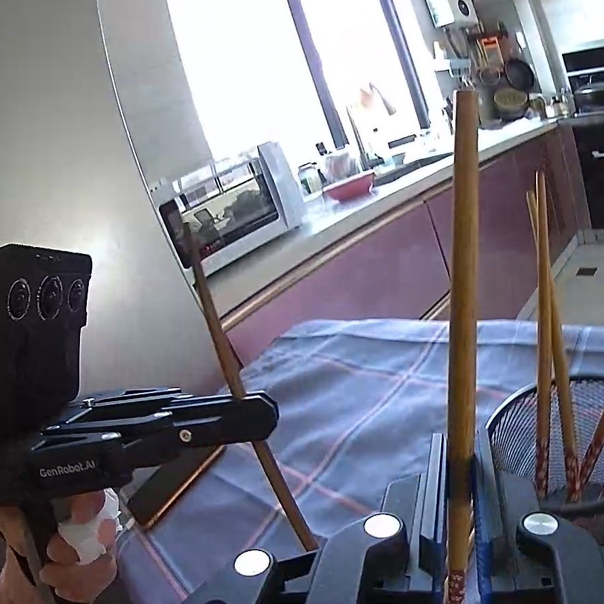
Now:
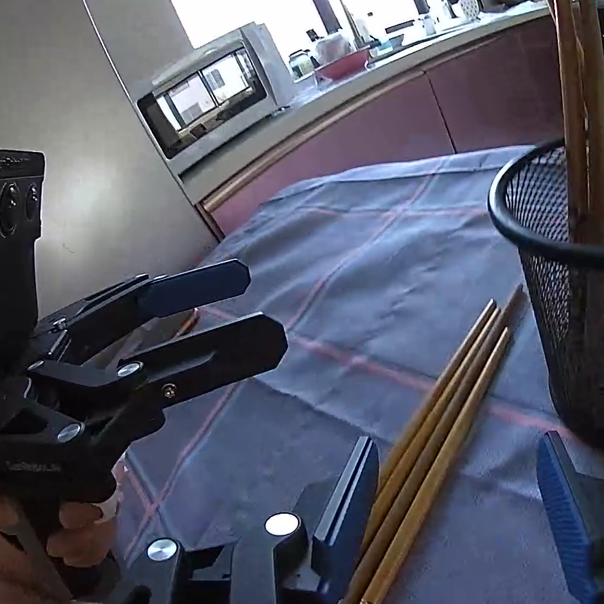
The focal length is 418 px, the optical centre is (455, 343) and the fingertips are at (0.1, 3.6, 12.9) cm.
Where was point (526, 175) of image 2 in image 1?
[503, 414]
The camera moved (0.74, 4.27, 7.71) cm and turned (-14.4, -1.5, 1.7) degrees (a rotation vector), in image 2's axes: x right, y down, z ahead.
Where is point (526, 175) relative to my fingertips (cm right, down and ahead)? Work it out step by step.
Match in image 1: (503, 414)
Lens distortion: too large to triangulate
Estimated depth ≈ 13.3 cm
Right of the camera ≈ 2.4 cm
Down from the camera ≈ -5.7 cm
From the fingertips = (right, down, depth) - fingertips = (2.4, -5.7, 13.3) - (0.1, 3.6, 12.9) = (2.3, -9.3, 0.4) cm
Between the fingers? no
